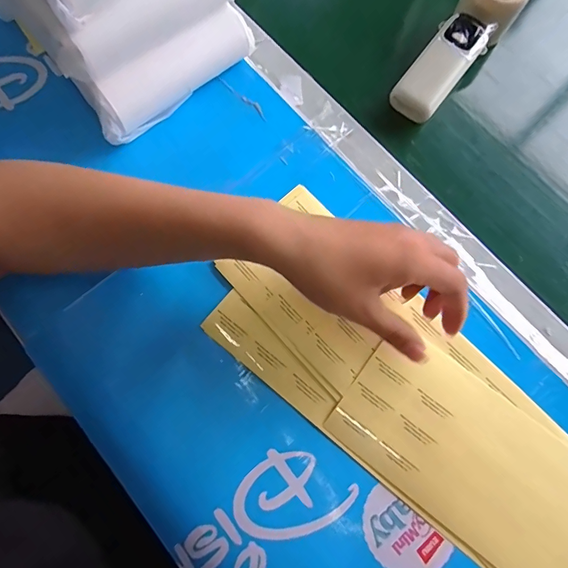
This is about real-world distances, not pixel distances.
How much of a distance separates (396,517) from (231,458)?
0.12 m

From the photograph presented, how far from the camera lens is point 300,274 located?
245mm

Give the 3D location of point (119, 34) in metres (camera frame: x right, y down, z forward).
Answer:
(-0.118, -0.180, 0.293)

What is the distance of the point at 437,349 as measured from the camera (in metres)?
0.31

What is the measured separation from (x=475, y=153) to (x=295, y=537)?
35.4 cm

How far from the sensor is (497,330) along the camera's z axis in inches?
12.80

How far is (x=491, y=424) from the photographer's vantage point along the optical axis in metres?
0.30

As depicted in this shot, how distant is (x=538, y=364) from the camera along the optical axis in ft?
1.04

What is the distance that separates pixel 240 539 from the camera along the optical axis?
10.78 inches

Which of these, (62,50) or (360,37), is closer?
(62,50)

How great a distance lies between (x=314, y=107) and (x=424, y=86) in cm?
10.0

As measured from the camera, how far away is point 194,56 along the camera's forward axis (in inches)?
13.39

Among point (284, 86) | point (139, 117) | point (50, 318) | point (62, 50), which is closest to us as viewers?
point (62, 50)

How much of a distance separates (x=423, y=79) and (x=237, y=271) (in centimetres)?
24.5

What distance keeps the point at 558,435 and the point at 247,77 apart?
1.249 ft

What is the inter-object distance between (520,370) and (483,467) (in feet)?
0.27

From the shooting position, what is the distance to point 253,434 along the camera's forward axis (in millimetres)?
294

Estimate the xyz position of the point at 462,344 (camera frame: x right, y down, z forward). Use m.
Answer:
(0.137, 0.047, 0.315)

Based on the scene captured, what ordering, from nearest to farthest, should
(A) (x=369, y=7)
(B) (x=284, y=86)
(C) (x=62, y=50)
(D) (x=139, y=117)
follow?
(C) (x=62, y=50) → (D) (x=139, y=117) → (B) (x=284, y=86) → (A) (x=369, y=7)

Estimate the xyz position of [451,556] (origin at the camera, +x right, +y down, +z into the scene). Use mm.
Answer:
(112, 182, 276)

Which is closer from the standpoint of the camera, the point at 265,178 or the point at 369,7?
the point at 265,178

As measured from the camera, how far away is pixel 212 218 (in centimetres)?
23.9

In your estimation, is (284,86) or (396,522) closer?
(396,522)
